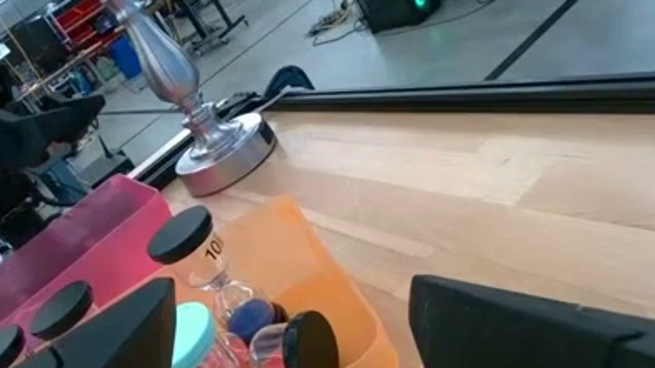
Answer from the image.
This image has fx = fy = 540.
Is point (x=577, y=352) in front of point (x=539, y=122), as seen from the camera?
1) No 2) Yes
2

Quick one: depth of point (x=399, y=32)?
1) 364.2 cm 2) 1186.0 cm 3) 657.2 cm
1

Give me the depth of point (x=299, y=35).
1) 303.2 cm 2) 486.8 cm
2

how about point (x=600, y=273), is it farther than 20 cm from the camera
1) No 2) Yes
2

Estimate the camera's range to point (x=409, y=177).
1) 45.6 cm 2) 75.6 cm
1

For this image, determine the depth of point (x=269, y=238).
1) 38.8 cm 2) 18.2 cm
1

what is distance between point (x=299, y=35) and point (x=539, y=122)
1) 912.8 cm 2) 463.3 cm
2

